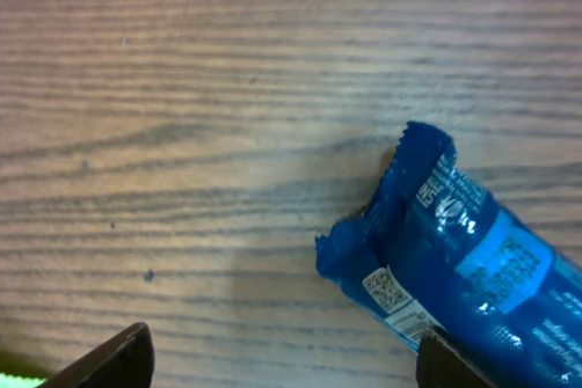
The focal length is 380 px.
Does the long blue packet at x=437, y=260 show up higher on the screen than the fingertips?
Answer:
yes
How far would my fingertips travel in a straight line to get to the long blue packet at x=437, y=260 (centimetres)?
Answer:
4.4 centimetres
